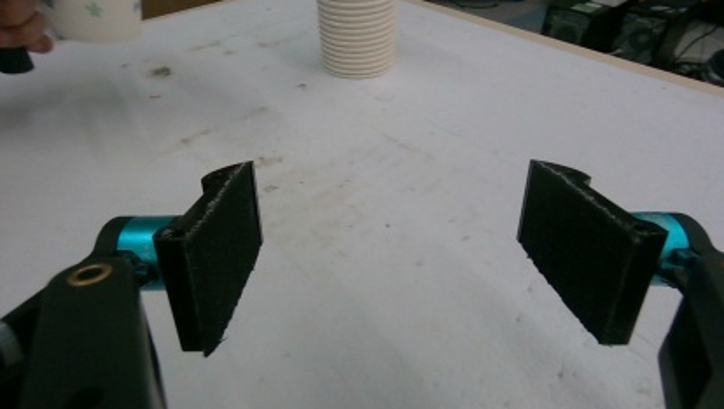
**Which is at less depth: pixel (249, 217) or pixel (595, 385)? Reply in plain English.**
In the depth comparison of pixel (249, 217) and pixel (595, 385), the closer one is pixel (249, 217).

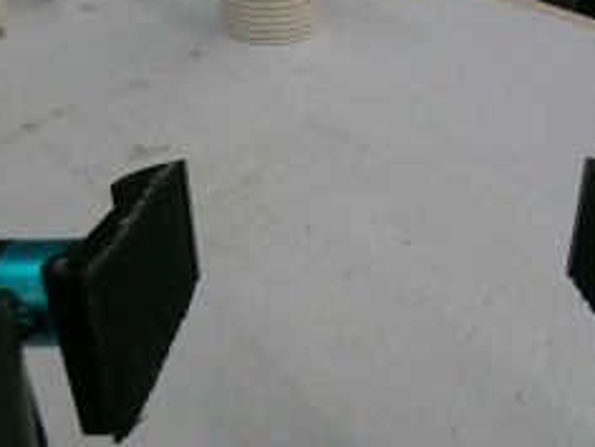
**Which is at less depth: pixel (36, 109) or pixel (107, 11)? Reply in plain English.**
In the depth comparison of pixel (36, 109) and pixel (107, 11), the closer one is pixel (36, 109).

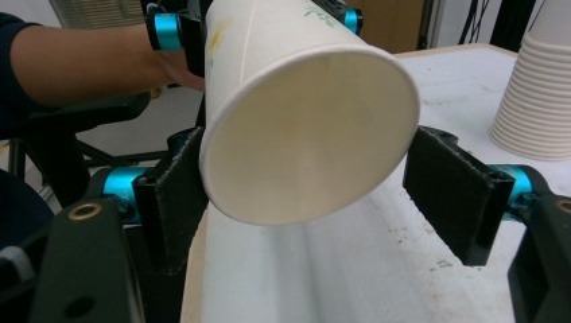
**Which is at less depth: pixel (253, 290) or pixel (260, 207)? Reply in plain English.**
In the depth comparison of pixel (253, 290) and pixel (260, 207), the closer one is pixel (260, 207).

